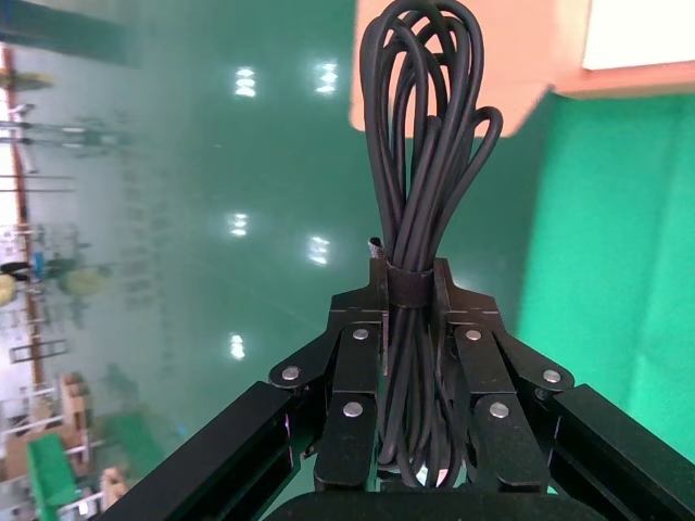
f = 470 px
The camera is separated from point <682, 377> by 35.5 centimetres.
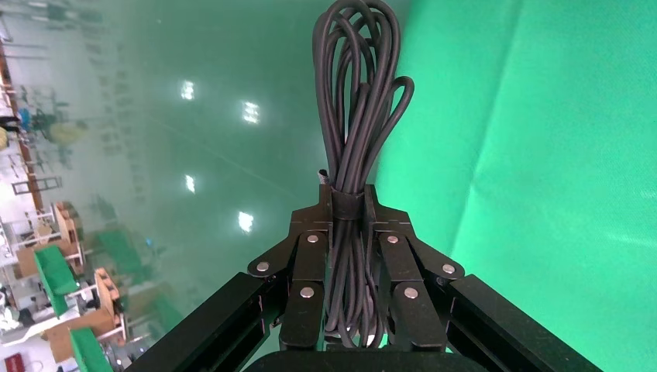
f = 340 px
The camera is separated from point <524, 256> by 33.9 centimetres.
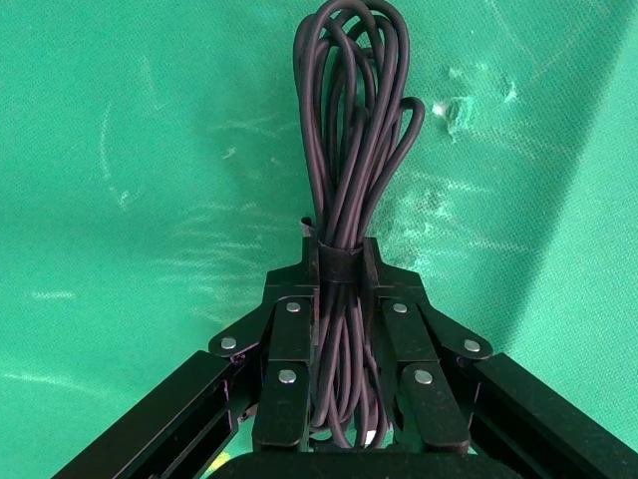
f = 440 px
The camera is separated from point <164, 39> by 17.1 centimetres.
